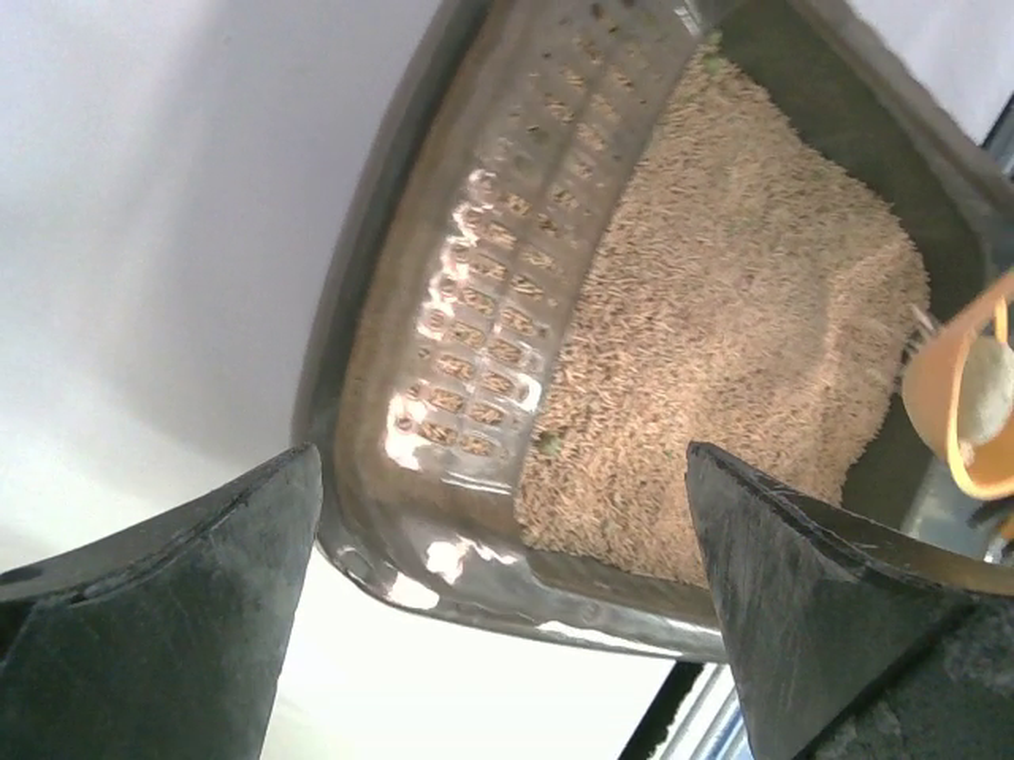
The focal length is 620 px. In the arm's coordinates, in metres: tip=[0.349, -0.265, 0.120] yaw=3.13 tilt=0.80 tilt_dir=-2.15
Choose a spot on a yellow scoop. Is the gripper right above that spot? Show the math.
Yellow scoop: pixel (991, 475)
Going straight down, the gripper lands at: (445, 421)
Offset right in the image ~ 0.156 m
Offset up in the image ~ -0.023 m
Image right, in the arm's axes = (cos(yaw), sin(yaw)) = (cos(3.13), sin(3.13)) = (-1.000, 0.012)
Image up, in the arm's axes = (-sin(yaw), cos(yaw)) = (-0.012, -1.000)
Move = offset right * image right + offset up * image up = 0.156 * (-1.000, 0.012) + (-0.023) * (-0.012, -1.000) = (-0.156, 0.025) m
Target = tip + move = (0.349, -0.265) + (-0.156, 0.025) = (0.193, -0.240) m
Distance to move = sqrt((-0.156)**2 + 0.025**2) = 0.158 m
Lined up (within 0.02 m)? 0.158 >= 0.02, so no
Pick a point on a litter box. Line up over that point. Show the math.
Litter box: pixel (487, 122)
Going straight down, the gripper lands at: (445, 421)
Offset right in the image ~ 0.014 m
Offset up in the image ~ 0.082 m
Image right, in the arm's axes = (cos(yaw), sin(yaw)) = (cos(3.13), sin(3.13)) = (-1.000, 0.012)
Image up, in the arm's axes = (-sin(yaw), cos(yaw)) = (-0.012, -1.000)
Move = offset right * image right + offset up * image up = 0.014 * (-1.000, 0.012) + 0.082 * (-0.012, -1.000) = (-0.015, -0.082) m
Target = tip + move = (0.349, -0.265) + (-0.015, -0.082) = (0.334, -0.347) m
Distance to move = sqrt((-0.015)**2 + (-0.082)**2) = 0.083 m
Lined up before moving (within 0.02 m)? 0.083 >= 0.02, so no
